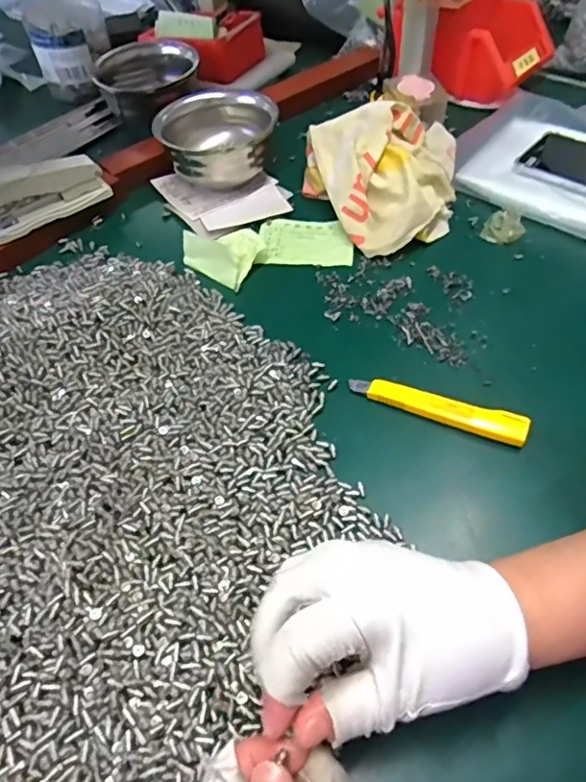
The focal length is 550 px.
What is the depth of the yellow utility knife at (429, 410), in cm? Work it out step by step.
Edge pixels: (348, 382), (528, 434)
True size across the view ~ 13.7 cm
Size in pixels = sqrt((528 - 348)**2 + (434 - 382)**2) = 187 px
Distance from the camera = focal length * true size / size in pixels = 550 * 13.7 / 187 = 40.3 cm
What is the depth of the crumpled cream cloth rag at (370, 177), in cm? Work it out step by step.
Edge pixels: (381, 97), (381, 256)
True size across the view ~ 15.3 cm
Size in pixels = 256 - 97 = 159 px
Distance from the camera = focal length * true size / size in pixels = 550 * 15.3 / 159 = 52.9 cm
